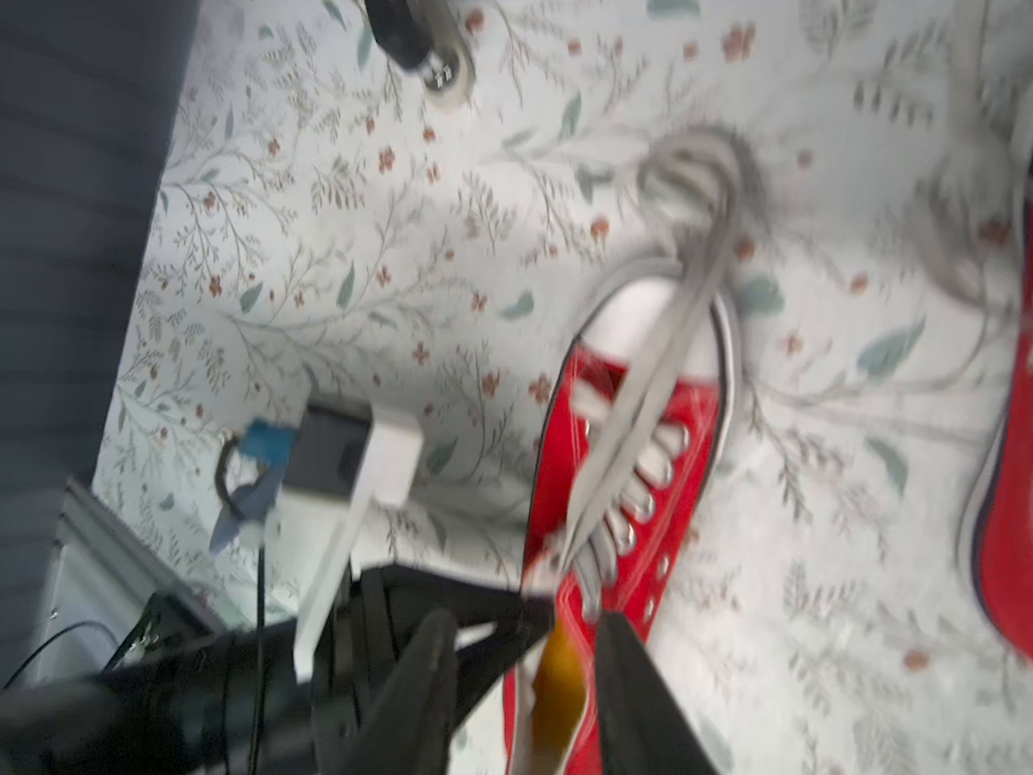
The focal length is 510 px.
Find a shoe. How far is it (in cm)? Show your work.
Location: (651, 365)
Edges: (540, 445), (697, 503)
Apparent size = sqrt((697 - 540)^2 + (503 - 445)^2) = 167 px
True size ≈ 7.9 cm
Distance from the camera = focal length * true size / apparent size = 510 * 7.9 / 167 = 24.1 cm
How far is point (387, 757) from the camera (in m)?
0.063
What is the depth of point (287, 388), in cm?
40.4
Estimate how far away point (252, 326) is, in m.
0.427
